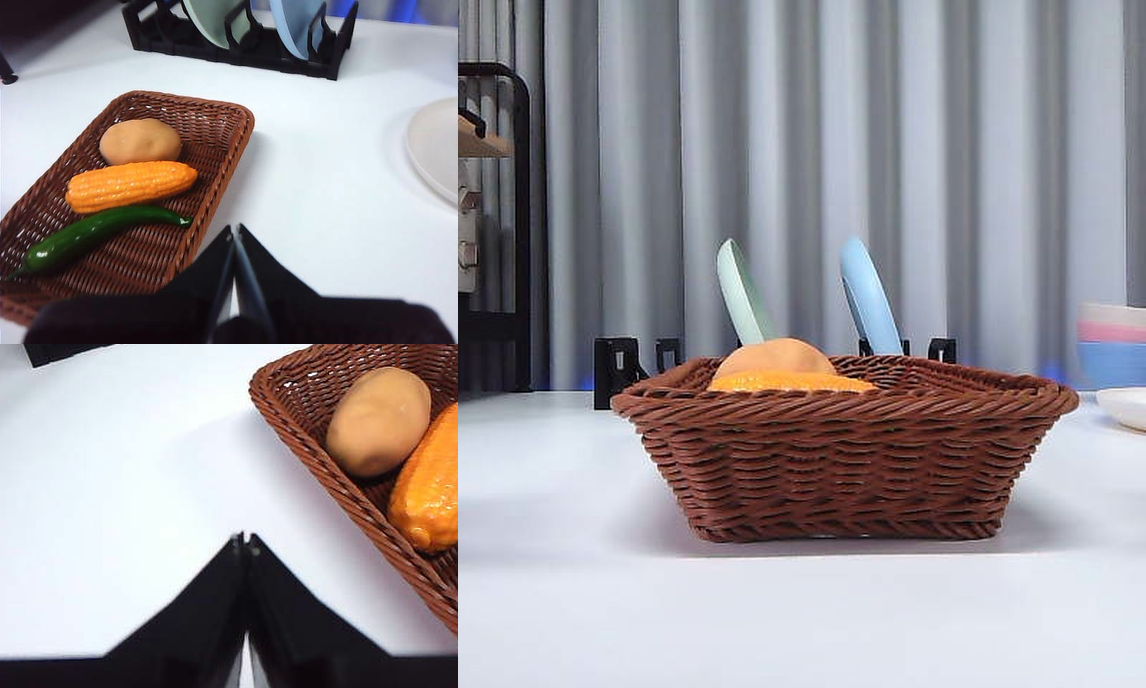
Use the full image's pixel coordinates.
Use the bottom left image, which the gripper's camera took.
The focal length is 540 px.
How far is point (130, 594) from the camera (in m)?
0.354
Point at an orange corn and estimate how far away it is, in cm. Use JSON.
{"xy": [440, 470], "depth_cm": 32.5}
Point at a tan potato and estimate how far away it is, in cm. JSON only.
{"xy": [376, 422], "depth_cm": 33.9}
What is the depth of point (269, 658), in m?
0.091
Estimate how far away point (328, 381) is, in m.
0.430
